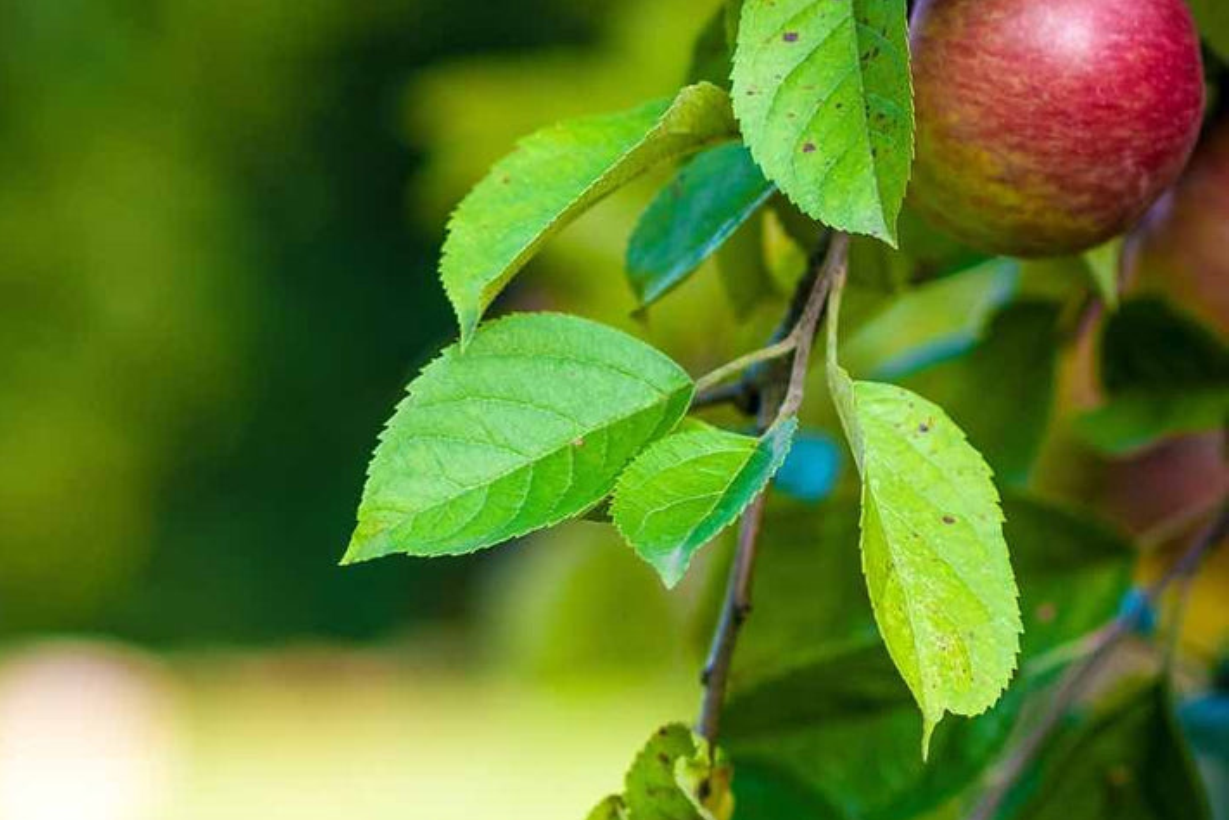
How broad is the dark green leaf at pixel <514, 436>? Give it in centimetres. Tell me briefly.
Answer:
The width of the dark green leaf at pixel <514, 436> is 4.1 centimetres.
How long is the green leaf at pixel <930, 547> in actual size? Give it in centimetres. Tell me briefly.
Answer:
The overall length of the green leaf at pixel <930, 547> works out to 6.9 centimetres.
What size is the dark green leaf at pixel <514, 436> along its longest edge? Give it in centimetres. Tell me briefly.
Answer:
A ruler laid along the dark green leaf at pixel <514, 436> would read about 7.8 centimetres.
